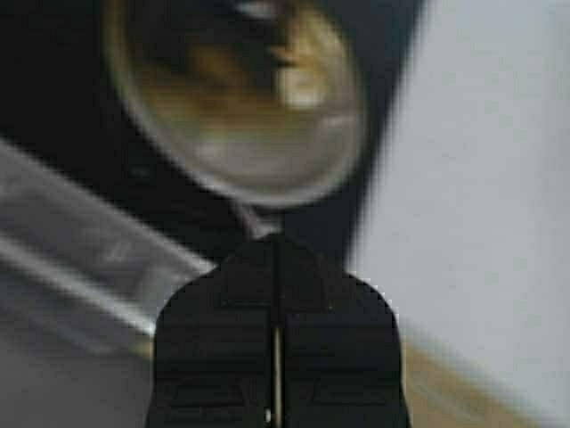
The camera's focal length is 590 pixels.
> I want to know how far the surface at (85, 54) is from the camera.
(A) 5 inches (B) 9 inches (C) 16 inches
(C) 16 inches
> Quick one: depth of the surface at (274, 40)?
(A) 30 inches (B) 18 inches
(B) 18 inches
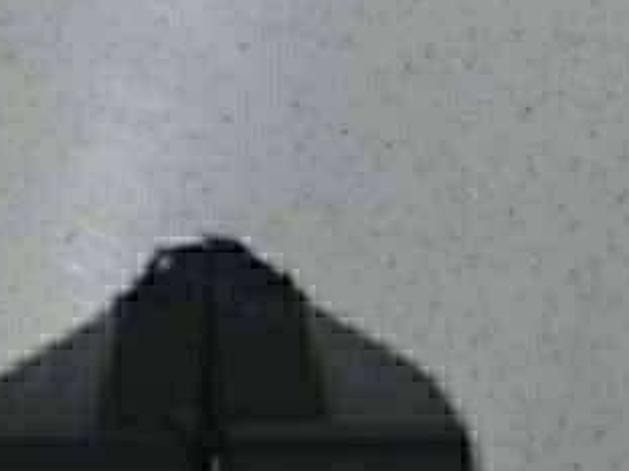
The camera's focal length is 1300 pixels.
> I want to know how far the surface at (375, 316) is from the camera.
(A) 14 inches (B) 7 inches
(A) 14 inches
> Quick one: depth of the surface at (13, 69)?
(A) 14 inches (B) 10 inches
(A) 14 inches
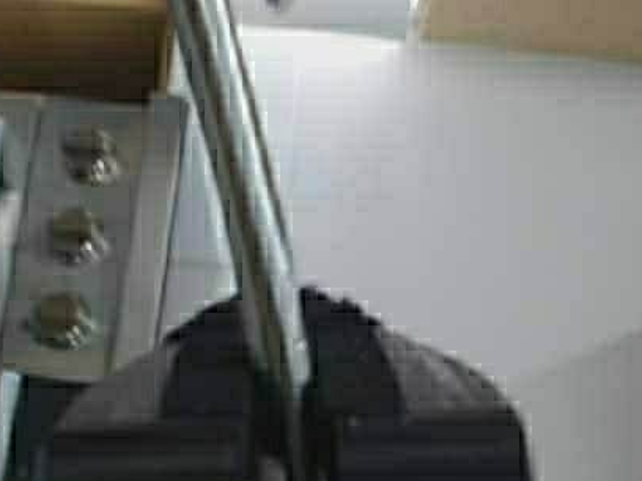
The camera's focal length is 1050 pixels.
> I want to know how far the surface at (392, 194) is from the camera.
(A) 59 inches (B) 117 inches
(A) 59 inches
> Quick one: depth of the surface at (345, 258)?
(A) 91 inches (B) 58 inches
(B) 58 inches
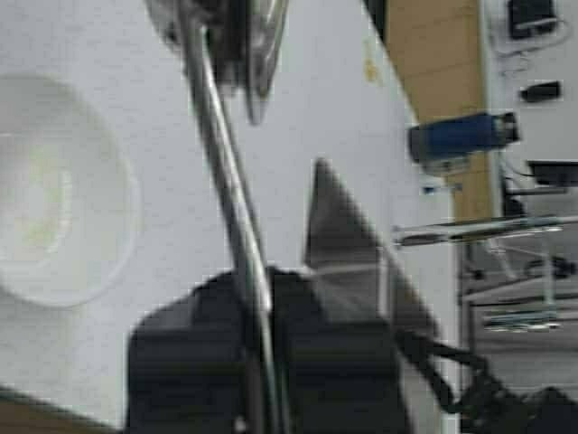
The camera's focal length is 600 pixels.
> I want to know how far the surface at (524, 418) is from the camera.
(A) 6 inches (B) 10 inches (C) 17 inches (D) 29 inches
(C) 17 inches
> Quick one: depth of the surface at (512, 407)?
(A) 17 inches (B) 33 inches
(A) 17 inches
